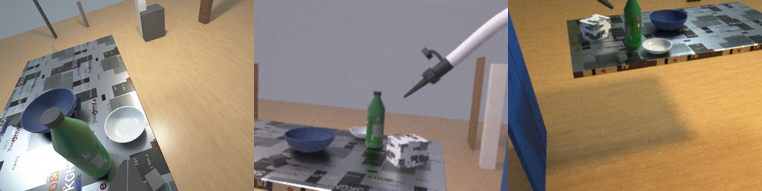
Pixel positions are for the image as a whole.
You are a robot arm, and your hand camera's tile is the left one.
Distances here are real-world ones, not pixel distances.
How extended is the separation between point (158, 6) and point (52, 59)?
1.803 meters

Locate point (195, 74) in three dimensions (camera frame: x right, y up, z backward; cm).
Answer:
(71.5, 22.3, -151.8)

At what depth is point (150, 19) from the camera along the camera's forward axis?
198.1 centimetres

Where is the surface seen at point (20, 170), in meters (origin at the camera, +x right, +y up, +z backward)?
(-0.285, -0.200, -0.386)

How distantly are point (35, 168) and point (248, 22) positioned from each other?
275.8cm

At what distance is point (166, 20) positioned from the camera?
257.7cm

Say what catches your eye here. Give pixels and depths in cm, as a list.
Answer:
- bottle (77,143): 23.2 cm
- bowl (125,124): 41.2 cm
- block (155,180): 29.1 cm

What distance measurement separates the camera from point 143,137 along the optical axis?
1.238ft

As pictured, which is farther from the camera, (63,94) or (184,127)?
(184,127)

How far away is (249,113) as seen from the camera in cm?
110.8

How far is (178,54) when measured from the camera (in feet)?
5.921

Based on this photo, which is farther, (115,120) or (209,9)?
(209,9)

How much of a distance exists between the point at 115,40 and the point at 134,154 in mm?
2361

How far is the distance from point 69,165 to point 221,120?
45.53 inches

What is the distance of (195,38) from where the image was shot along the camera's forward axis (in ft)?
6.514

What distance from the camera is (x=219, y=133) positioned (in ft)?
3.462

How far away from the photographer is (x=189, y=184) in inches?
34.86

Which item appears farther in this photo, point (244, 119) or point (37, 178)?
point (244, 119)
